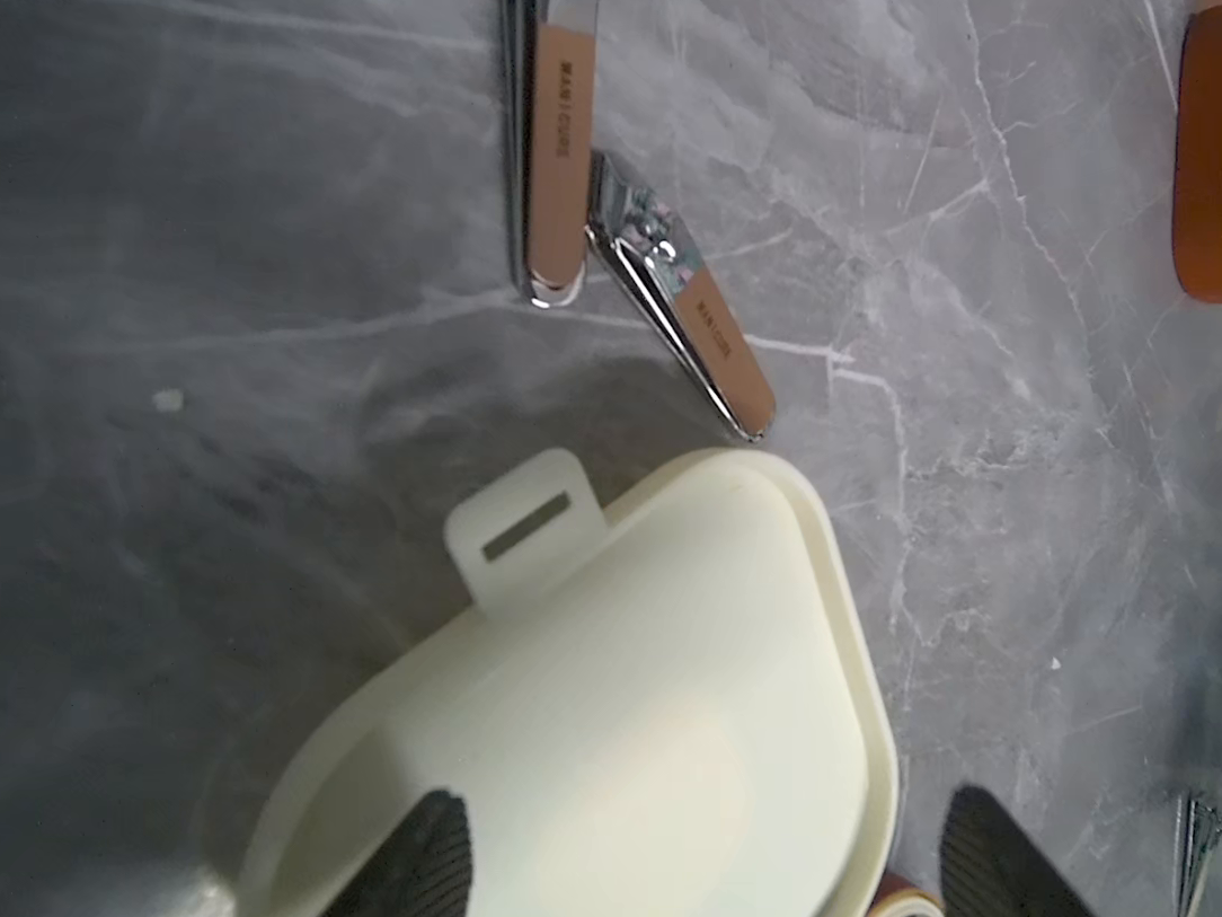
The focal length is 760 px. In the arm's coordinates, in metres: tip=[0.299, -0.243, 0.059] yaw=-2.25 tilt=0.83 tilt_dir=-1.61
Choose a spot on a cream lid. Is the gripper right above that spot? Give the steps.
Cream lid: pixel (611, 654)
Where the gripper would land: (580, 734)
Error right in the image ~ 0.007 m
Error up in the image ~ 0.011 m
Image right, in the arm's axes = (cos(yaw), sin(yaw)) = (cos(-2.25), sin(-2.25)) = (-0.628, -0.778)
Image up, in the arm's axes = (-sin(yaw), cos(yaw)) = (0.778, -0.628)
Move = error right * image right + error up * image up = 0.007 * (-0.628, -0.778) + 0.011 * (0.778, -0.628) = (0.004, -0.012) m
Goal = tip + move = (0.299, -0.243) + (0.004, -0.012) = (0.303, -0.255) m
Length of the move = sqrt(0.004**2 + (-0.012)**2) = 0.013 m
Lined up (within 0.02 m)? 0.013 < 0.02, so yes
